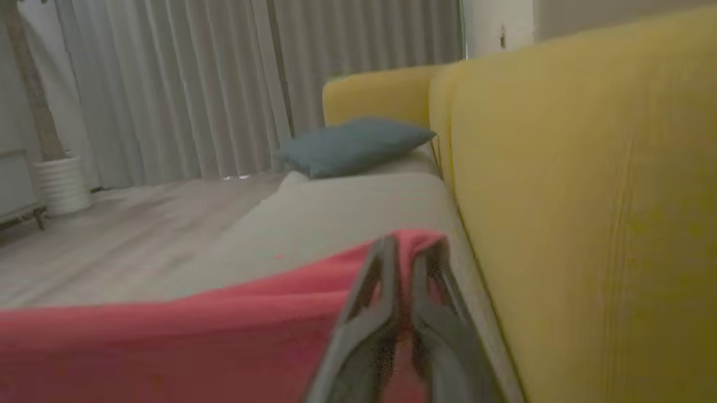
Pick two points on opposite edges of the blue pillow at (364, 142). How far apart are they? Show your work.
True size ≈ 47.9 cm
Edges: (289, 165), (420, 127)
Apparent size = √((420 − 289)² + (165 − 127)²) = 136 px
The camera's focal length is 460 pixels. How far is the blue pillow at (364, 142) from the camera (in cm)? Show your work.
Distance = focal length × true size / apparent size = 460 × 47.9 / 136 = 162.0 cm
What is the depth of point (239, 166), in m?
3.667
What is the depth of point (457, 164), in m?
1.212
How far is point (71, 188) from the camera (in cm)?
295.0
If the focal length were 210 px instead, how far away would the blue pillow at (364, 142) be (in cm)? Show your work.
Distance = focal length × true size / apparent size = 210 × 47.9 / 136 = 74.0 cm
